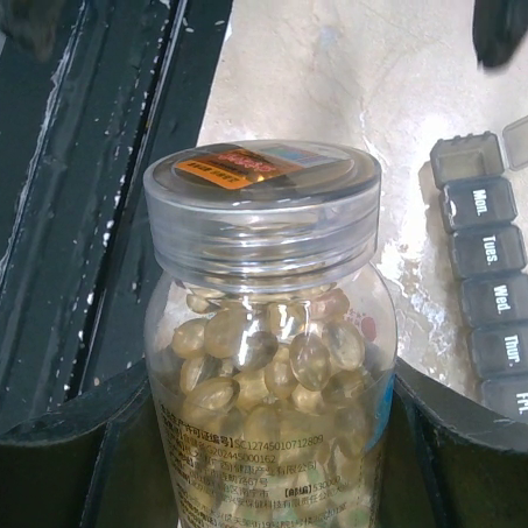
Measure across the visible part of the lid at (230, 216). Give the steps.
True size ≈ 3.6 cm
Edge pixels: (149, 216), (377, 216)
Size in pixels = 377 - 149 = 228 px
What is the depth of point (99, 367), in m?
0.292
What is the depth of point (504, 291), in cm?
25.5
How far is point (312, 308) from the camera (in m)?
0.071
